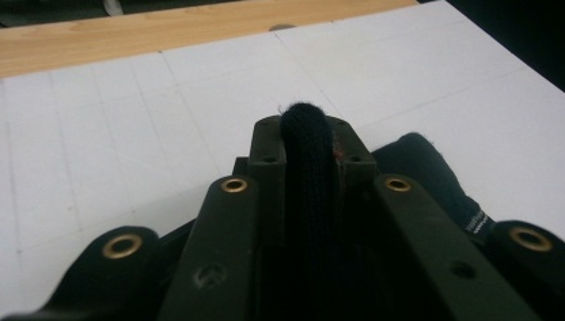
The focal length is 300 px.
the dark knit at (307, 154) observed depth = 8.9 cm
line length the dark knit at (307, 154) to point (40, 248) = 17.5 cm
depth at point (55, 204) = 18.4 cm
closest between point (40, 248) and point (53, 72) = point (40, 248)
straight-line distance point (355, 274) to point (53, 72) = 28.4 cm
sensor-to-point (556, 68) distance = 39.6 cm
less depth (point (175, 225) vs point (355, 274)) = point (355, 274)
